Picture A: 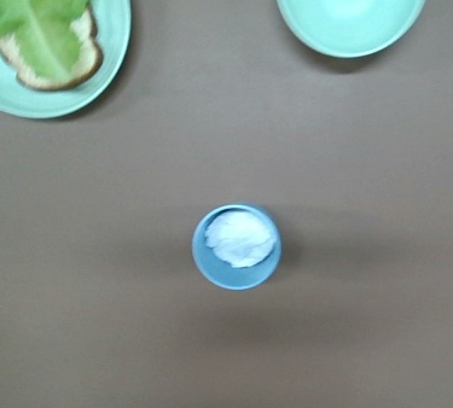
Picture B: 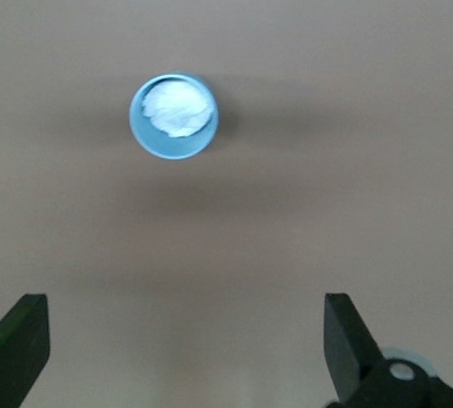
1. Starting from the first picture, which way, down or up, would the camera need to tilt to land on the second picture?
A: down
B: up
A: down
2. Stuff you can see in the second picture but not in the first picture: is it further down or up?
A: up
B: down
B: down
